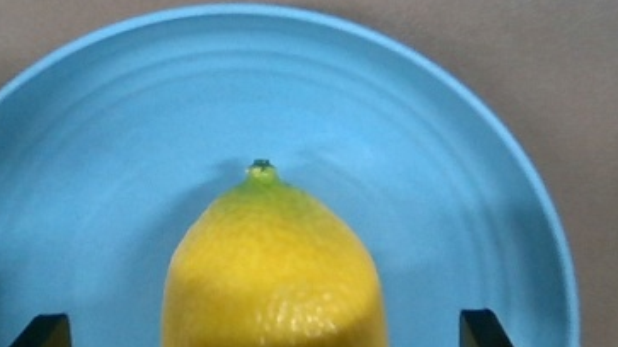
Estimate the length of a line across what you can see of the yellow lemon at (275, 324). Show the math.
Physical size ≈ 5.4 cm
Edge pixels: (162, 324), (385, 324)
Size in the image = 385 − 162 = 223 px
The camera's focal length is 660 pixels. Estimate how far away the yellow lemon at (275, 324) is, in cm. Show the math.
Distance = focal length × physical size / size in the image = 660 × 5.4 / 223 = 16.0 cm
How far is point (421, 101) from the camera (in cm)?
19.5
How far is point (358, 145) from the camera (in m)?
0.198
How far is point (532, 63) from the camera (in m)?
0.206
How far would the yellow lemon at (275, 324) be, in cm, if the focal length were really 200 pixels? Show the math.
Distance = focal length × physical size / size in the image = 200 × 5.4 / 223 = 4.8 cm
